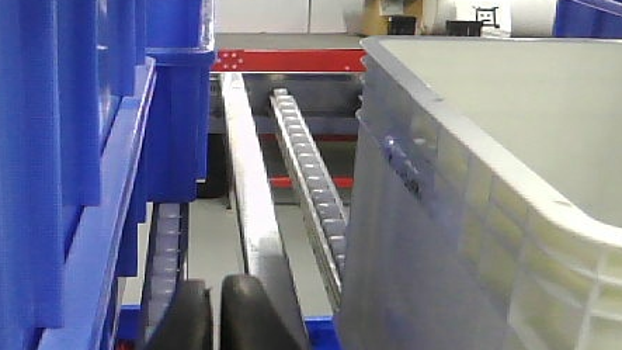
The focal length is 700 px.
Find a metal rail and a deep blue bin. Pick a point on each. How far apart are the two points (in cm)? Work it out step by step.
Metal rail: at (266, 262), depth ~ 62.1 cm
Deep blue bin: at (179, 2), depth ~ 75.6 cm
Offset across the image ~ 27.4 cm
Depth offset = 75.6 - 62.1 = 13.5 cm
Total distance = sqrt(offset across the image**2 + depth offset**2) = sqrt(27.4**2 + 13.5**2) = 30.5 cm
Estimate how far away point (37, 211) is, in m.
0.233
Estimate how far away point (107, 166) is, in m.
0.390
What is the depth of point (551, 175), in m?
0.486
